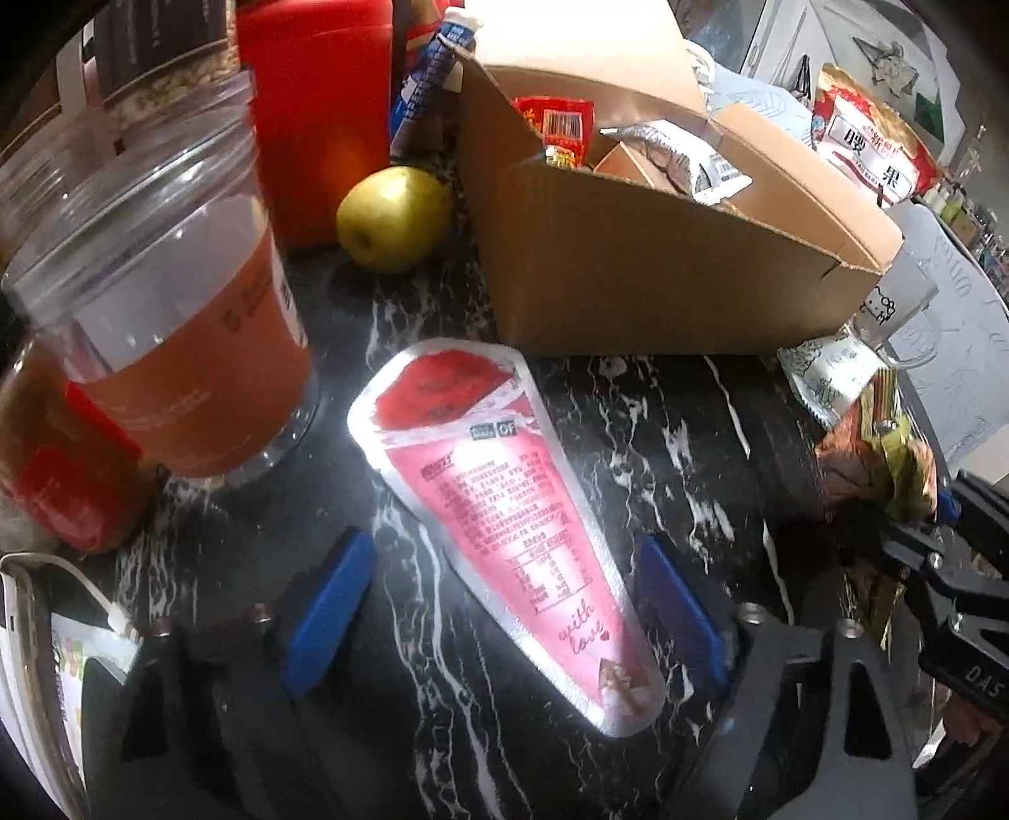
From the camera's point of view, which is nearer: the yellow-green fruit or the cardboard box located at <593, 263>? The cardboard box
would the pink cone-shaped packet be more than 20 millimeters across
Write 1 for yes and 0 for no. 1
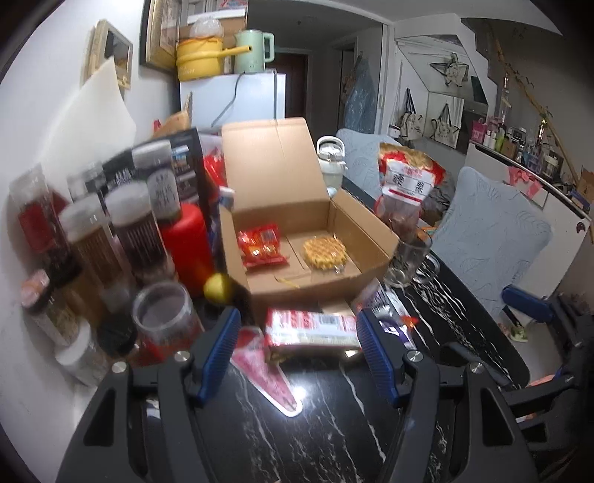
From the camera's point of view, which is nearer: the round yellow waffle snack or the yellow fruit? The yellow fruit
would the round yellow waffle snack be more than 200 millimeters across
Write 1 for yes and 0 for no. 0
